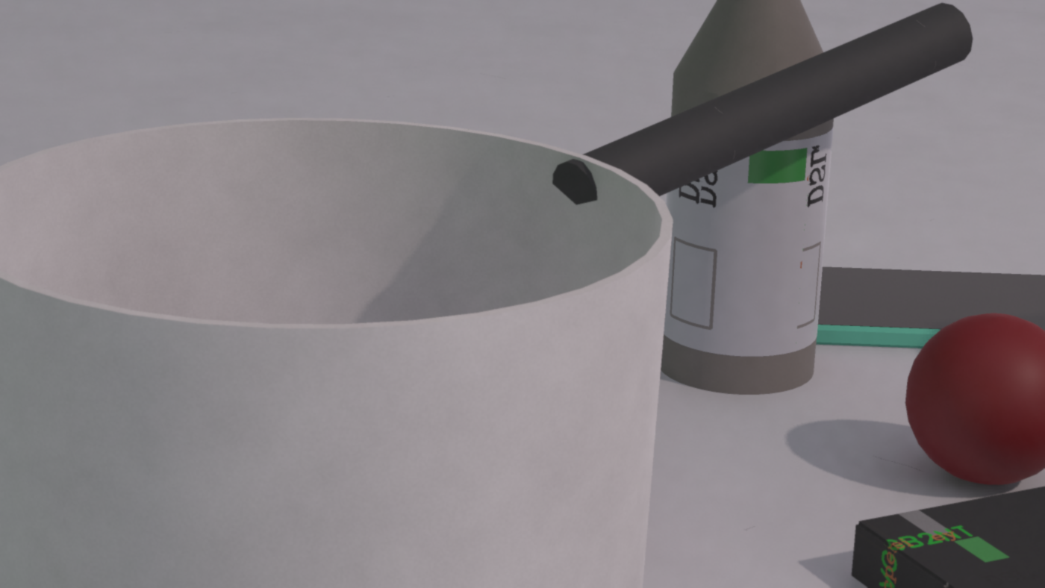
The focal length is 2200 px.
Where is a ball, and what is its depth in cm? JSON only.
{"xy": [981, 398], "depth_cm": 70.3}
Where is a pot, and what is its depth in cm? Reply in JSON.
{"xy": [370, 407], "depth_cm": 53.0}
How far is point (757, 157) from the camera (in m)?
0.78
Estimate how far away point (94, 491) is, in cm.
54.8
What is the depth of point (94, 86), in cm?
121.9
